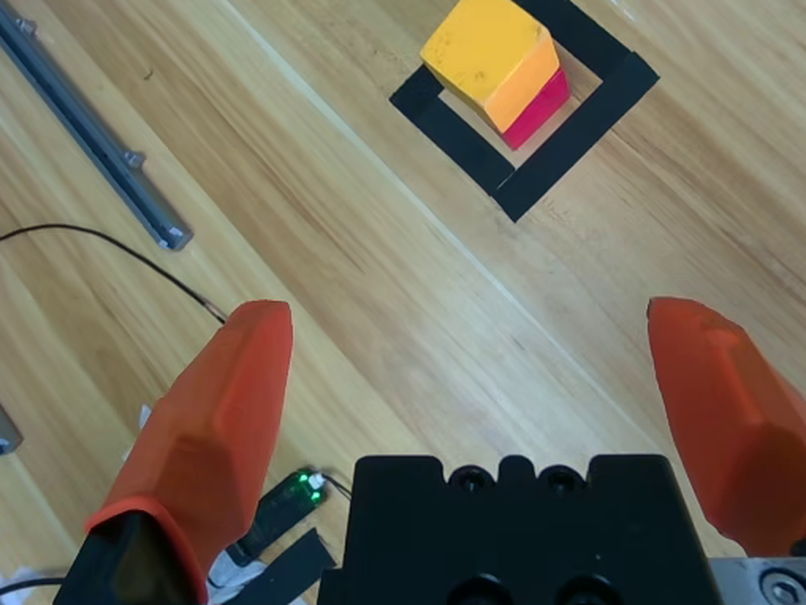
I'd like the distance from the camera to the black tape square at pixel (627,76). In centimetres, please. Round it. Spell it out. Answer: Thirty-one centimetres.
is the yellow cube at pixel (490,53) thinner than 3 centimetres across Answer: No.
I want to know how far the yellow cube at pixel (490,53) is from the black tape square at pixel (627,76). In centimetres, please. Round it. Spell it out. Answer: Ten centimetres.
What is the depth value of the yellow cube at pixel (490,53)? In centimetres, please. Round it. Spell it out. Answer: Twenty-five centimetres.
